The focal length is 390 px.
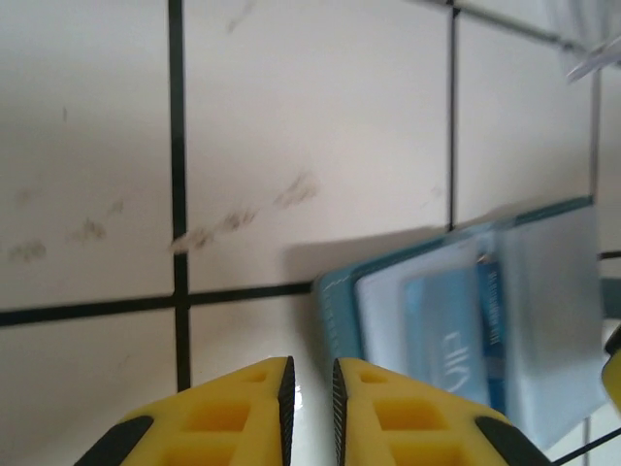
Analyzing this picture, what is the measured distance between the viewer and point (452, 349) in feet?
0.431

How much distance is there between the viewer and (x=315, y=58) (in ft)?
0.384

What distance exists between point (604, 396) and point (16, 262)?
243 millimetres

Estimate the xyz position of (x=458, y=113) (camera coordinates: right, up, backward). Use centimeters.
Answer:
(5.7, 4.7, -14.6)

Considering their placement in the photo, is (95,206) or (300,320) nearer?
(95,206)

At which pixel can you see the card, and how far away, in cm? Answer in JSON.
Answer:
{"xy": [446, 331], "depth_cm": 13.0}

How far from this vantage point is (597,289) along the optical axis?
17.9 cm

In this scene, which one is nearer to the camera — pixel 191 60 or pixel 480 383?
pixel 191 60

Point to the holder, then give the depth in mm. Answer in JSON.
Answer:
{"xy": [340, 302], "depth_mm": 111}

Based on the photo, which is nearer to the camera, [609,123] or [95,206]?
[95,206]

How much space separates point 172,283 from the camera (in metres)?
0.101

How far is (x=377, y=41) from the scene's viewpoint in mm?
127

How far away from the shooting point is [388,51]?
13.0cm

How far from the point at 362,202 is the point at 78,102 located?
8.4 cm

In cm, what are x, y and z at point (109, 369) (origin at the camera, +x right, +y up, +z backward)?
(-5.0, -3.3, -9.5)

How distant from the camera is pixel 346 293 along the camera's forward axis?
11.2cm

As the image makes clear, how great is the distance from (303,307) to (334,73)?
0.074 m

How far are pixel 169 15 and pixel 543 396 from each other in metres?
0.196

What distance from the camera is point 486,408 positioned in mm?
66
